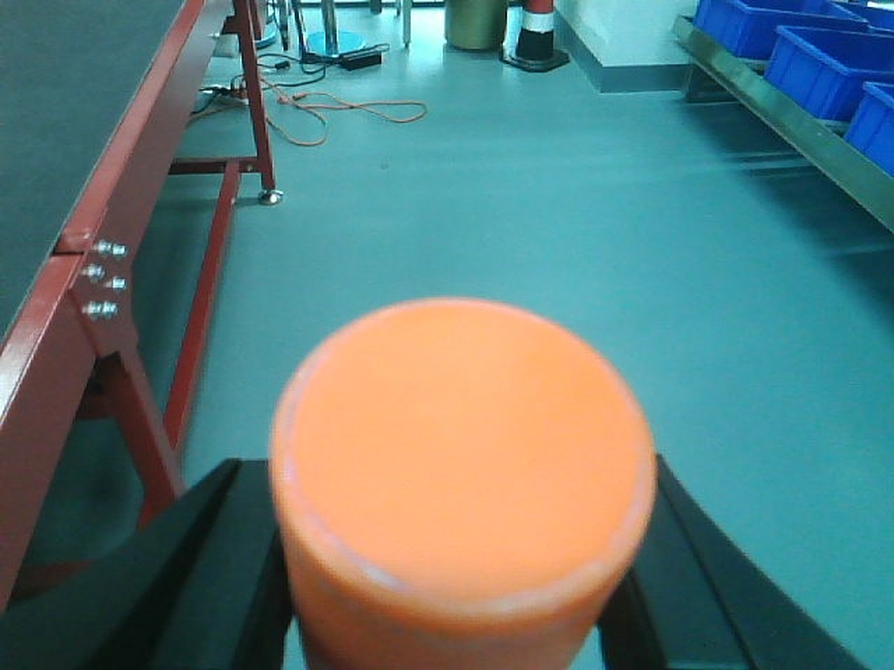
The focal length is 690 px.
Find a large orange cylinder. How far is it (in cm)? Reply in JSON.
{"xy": [461, 432], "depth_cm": 8.7}
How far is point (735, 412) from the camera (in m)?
1.548
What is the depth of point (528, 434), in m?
0.087
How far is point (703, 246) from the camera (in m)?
2.030
